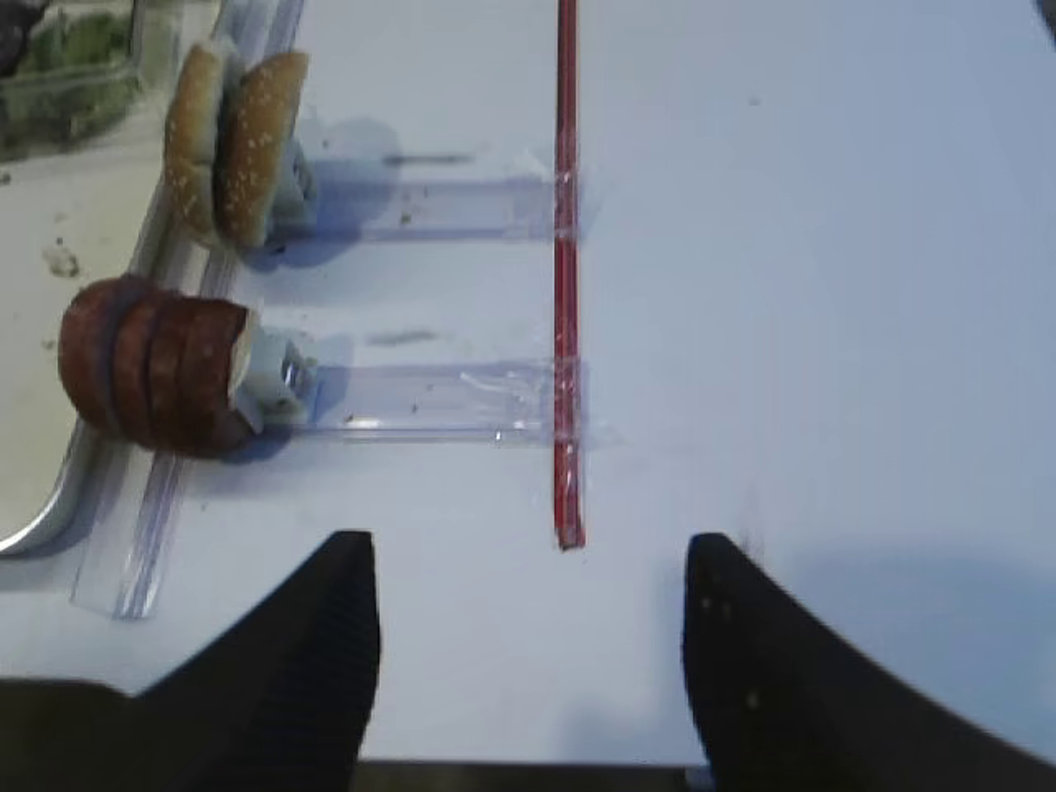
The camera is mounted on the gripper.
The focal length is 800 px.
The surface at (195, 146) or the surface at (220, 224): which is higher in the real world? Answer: the surface at (195, 146)
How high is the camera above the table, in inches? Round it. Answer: 12 inches
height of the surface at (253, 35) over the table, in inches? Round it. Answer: 0 inches
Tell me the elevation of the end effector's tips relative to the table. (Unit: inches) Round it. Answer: 7 inches
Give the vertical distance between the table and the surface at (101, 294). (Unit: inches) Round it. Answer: 3 inches
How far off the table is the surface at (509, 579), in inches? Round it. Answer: 0 inches
